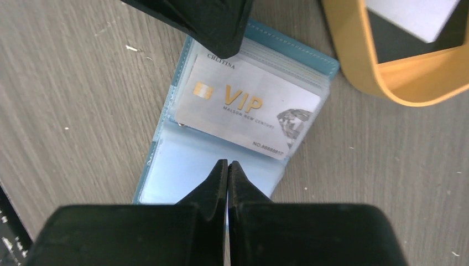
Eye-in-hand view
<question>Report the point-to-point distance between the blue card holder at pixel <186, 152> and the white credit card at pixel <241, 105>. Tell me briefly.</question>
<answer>Roughly 2.0 inches.</answer>
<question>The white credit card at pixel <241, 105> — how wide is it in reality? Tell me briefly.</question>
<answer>Maybe 2.0 inches.</answer>
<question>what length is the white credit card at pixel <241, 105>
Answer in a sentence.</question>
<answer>It comes to about 3.4 inches.</answer>
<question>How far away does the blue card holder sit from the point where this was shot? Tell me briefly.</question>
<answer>Estimated at 6.7 inches.</answer>
